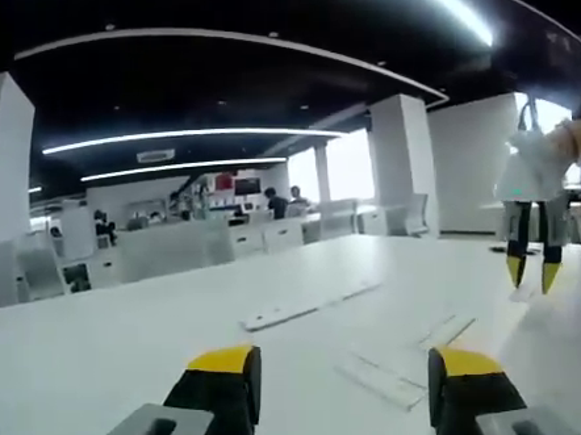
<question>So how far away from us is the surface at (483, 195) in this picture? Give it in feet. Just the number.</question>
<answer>13.9</answer>
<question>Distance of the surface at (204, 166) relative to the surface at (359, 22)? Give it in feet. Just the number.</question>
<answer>14.6</answer>
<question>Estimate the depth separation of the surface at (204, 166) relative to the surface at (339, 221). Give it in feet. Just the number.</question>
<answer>8.6</answer>
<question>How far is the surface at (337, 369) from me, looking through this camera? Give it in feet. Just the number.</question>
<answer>0.9</answer>
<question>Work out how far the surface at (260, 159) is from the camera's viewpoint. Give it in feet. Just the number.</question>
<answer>20.4</answer>
